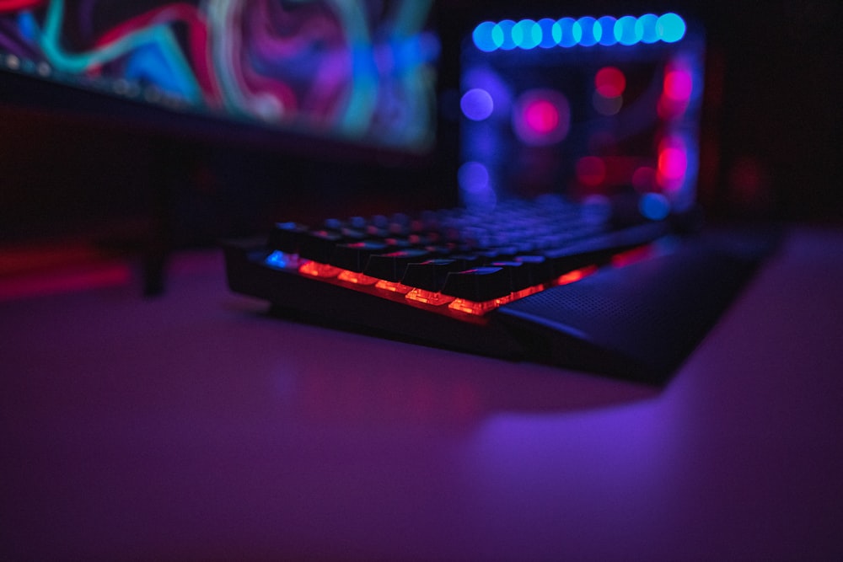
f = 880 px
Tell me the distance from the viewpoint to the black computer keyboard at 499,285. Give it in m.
~0.379 m
